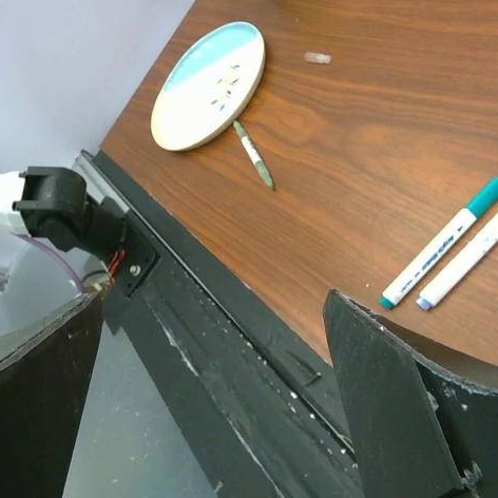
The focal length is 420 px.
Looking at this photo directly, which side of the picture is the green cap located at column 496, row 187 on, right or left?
right
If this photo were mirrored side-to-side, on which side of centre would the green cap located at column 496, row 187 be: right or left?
left
